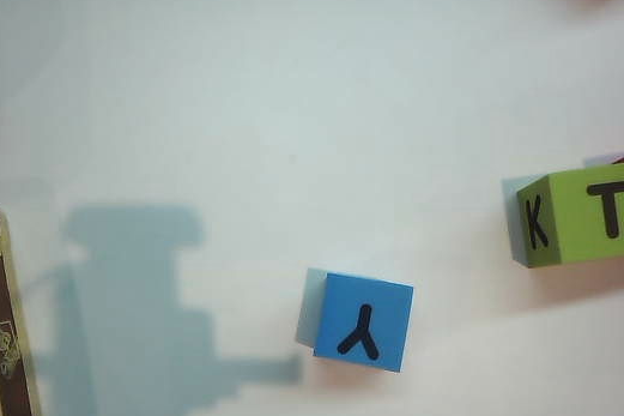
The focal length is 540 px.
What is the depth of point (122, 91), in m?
0.391
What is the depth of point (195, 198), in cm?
38.1
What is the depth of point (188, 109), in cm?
38.4
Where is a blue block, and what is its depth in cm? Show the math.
Pixel: (356, 302)
Edges: (321, 314), (406, 329)
Apparent size = sqrt((406 - 321)^2 + (329 - 314)^2) = 86 px
True size ≈ 4.9 cm
Distance from the camera = focal length * true size / apparent size = 540 * 4.9 / 86 = 30.8 cm
